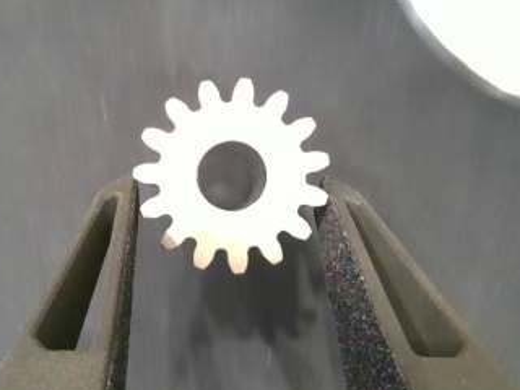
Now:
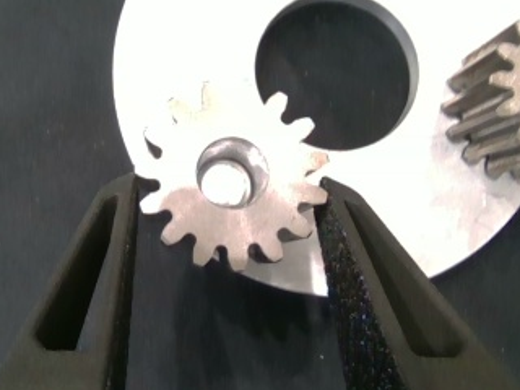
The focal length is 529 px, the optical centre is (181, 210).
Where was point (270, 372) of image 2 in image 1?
[483, 174]
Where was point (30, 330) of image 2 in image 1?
on the gripper
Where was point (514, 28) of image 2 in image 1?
out of view
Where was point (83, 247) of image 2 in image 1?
on the gripper
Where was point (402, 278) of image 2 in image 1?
on the gripper
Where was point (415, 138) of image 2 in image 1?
out of view
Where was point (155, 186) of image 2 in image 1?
on the gripper
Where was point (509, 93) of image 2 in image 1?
out of view
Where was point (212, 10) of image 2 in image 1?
out of view
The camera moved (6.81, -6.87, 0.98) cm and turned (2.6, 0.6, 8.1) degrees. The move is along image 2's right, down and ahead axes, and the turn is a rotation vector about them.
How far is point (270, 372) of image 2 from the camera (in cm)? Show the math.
Match in image 1: (483, 174)
Lens distortion: small
Without the rotation = (483, 174) rotated by (-2.6, -0.6, -8.1) degrees = (468, 157)
Shift in y = 157 - 372 = -215 px
Pixels from centre = 157 - 210 = -53 px
Depth = (focal length * move down - pixels from centre * move ahead) / shift = (529 * (-6.87) - (-53) * 0.98) / (-215) = (-3634.23 - (-51.94)) / (-215) = -3582.29 / (-215) = 16.7 cm
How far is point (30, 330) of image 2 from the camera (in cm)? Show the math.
Match in image 1: it moves with the camera, so can't triangulate
Depth by eye ≈ 7.7 cm
